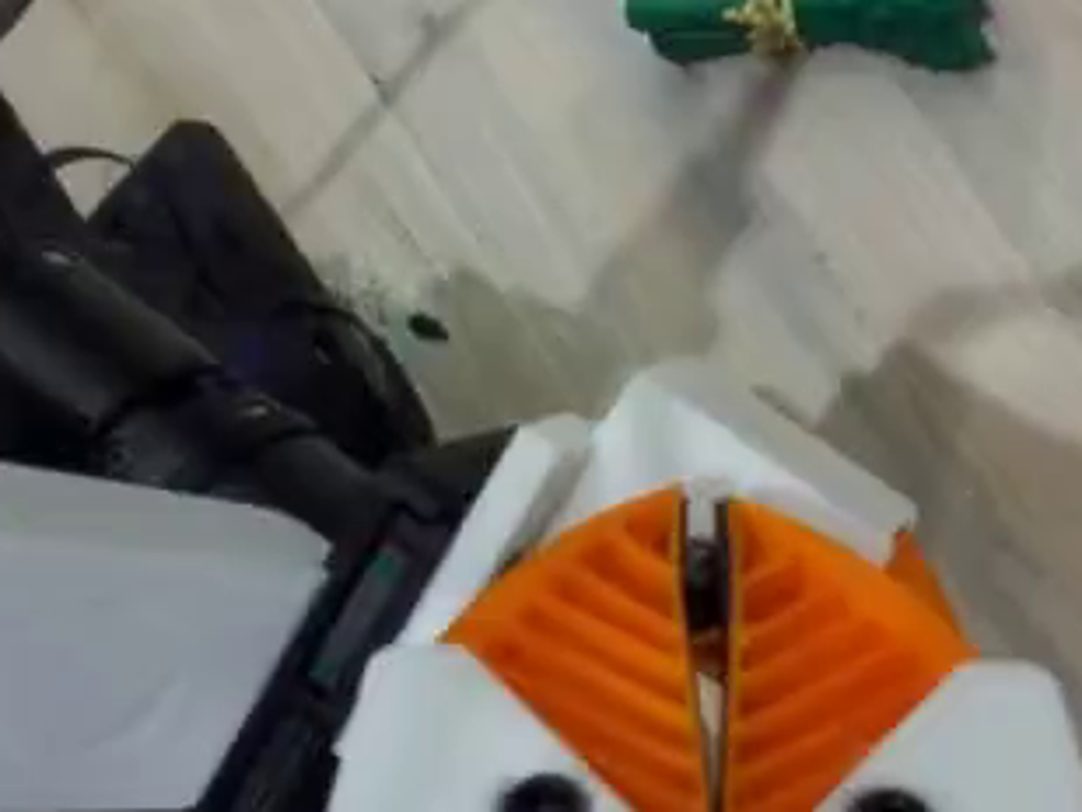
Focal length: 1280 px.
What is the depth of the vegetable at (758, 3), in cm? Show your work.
Actual size ≈ 10.1 cm
Edges: (621, 3), (989, 3)
Size in pixels = 989 - 621 = 368 px
Depth = focal length × actual size / size in pixels = 1280 × 10.1 / 368 = 35.1 cm
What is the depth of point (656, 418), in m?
0.207
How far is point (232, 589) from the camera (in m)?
0.216
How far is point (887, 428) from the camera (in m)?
0.384
